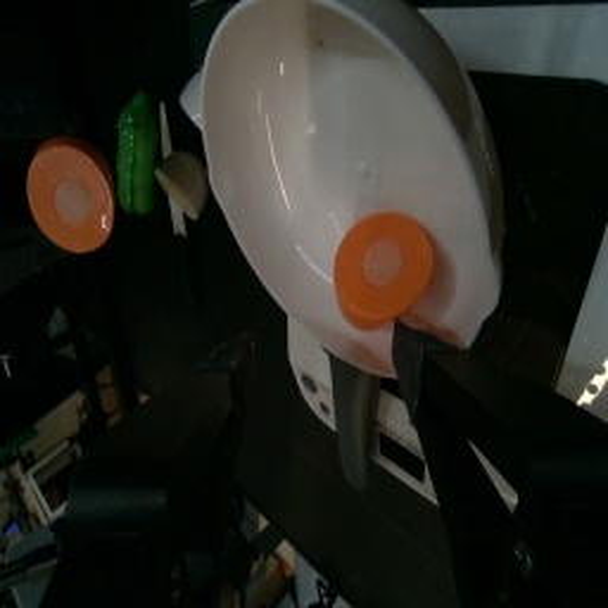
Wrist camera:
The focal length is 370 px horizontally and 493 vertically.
Between the spot at pixel x=556, y=27 and the spot at pixel x=72, y=514, which is further from where the shot was taken? Answer in JSON. -> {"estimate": "spot at pixel x=556, y=27"}
As seen in the photo, which lies farther from the camera: the spot at pixel x=195, y=148 or the spot at pixel x=535, y=469? Answer in JSON. -> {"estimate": "spot at pixel x=195, y=148"}
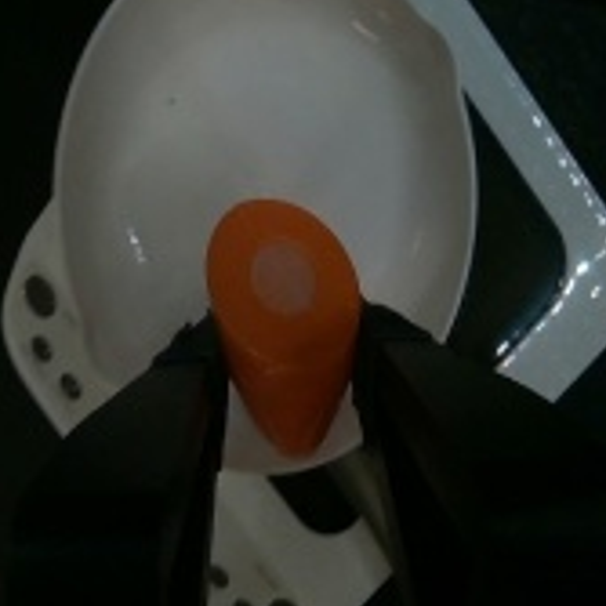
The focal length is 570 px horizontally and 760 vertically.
As seen in the photo, which lies farther from the camera: the spot at pixel x=546, y=513 or the spot at pixel x=190, y=190? Answer in JSON. -> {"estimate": "spot at pixel x=190, y=190"}
